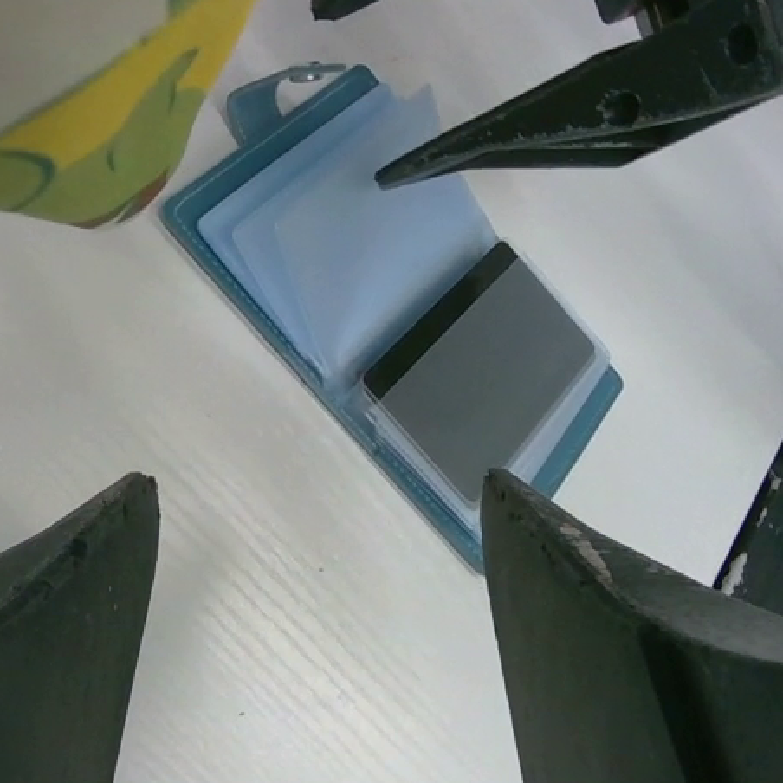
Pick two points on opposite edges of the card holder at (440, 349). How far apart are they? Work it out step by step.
Physical size ≈ 17.1 cm
Opposite edges: (237, 92), (570, 467)
Size in pixels = √((570 - 237)² + (467 - 92)²) = 502 px
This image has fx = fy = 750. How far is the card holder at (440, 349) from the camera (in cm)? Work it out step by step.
Distance from the camera = focal length × physical size / size in pixels = 750 × 17.1 / 502 = 25.5 cm
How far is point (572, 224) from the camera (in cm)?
30.8
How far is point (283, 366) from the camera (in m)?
0.233
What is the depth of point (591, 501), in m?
0.276
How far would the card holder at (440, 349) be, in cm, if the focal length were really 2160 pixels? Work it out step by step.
Distance from the camera = focal length × physical size / size in pixels = 2160 × 17.1 / 502 = 73.6 cm
